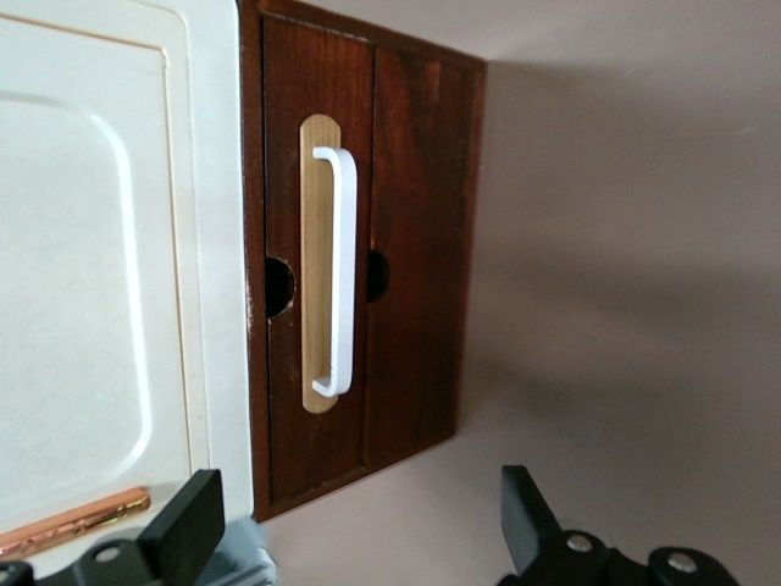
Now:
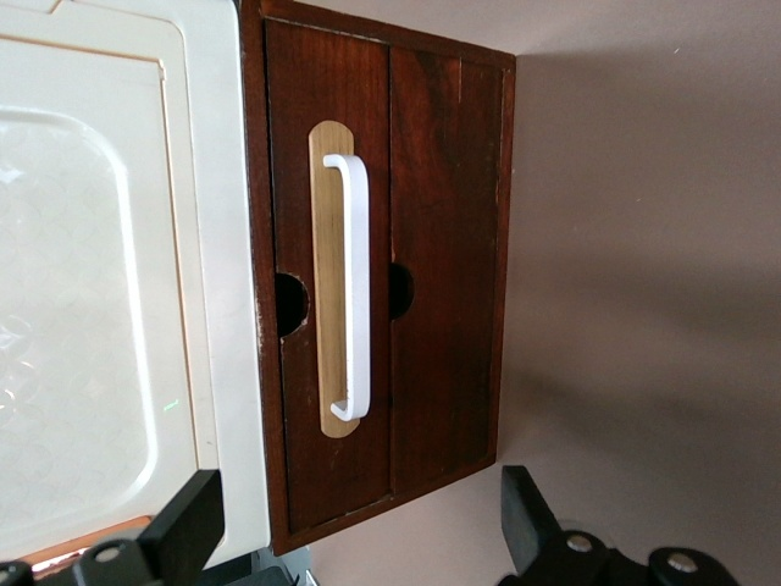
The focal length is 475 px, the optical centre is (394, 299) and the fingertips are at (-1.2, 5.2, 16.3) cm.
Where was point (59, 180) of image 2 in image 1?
[62, 161]
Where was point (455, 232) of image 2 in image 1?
[428, 223]
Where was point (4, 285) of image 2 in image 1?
[6, 263]
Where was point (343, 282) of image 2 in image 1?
[330, 267]
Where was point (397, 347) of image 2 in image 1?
[373, 329]
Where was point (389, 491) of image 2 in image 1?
[362, 462]
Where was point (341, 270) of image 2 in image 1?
[327, 256]
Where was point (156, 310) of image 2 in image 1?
[153, 290]
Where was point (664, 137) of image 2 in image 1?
[619, 146]
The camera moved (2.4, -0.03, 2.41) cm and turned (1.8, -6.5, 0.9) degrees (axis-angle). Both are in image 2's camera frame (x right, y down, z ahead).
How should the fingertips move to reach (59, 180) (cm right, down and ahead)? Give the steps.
Match in image 1: (62, 161)
Lens distortion: small
With the camera's turn undone = (62, 161) rotated by (-1.8, 6.5, -0.9) degrees = (137, 190)
Disparity in x = 137 - 59 = 78 px
Pixels from centre = 137 - 394 = -257 px
Depth = (focal length · move right - pixels from centre · move ahead) / disparity = (475 · 2.4 - (-257) · 2.41) / 78 = (1140 - (-619.37)) / 78 = 1759.37 / 78 = 22.6 cm
Right of the camera ≈ -16.1 cm
Down from the camera ≈ -5.8 cm
Offset = (right, down, depth) - fingertips = (-16.1, -5.8, 22.6) - (-1.2, 5.2, 16.3) = (-14.9, -11.0, 6.3) cm
Is that point where the fingertips would close? no
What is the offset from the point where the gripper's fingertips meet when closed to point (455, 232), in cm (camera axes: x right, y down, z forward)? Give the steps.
Match in image 1: (428, 223)
Lens distortion: small
With the camera's turn undone = (428, 223) rotated by (-1.8, 6.5, -0.9) degrees = (481, 236)
Disparity in x = 481 - 455 = 26 px
Pixels from centre = 481 - 394 = 87 px
Depth = (focal length · move right - pixels from centre · move ahead) / disparity = (475 · 2.4 - 87 · 2.41) / 26 = (1140 - 209.67) / 26 = 930.33 / 26 = 35.8 cm
Right of the camera = (x - centre x) · depth / focal length = (455 - 394) · 35.8 / 475 = 4.6 cm
Down from the camera = (y - centre y) · depth / focal length = (232 - 299) · 35.8 / 475 = -5.0 cm
Offset = (right, down, depth) - fingertips = (4.6, -5.0, 35.8) - (-1.2, 5.2, 16.3) = (5.8, -10.2, 19.5) cm
Is that point where the fingertips would close? no
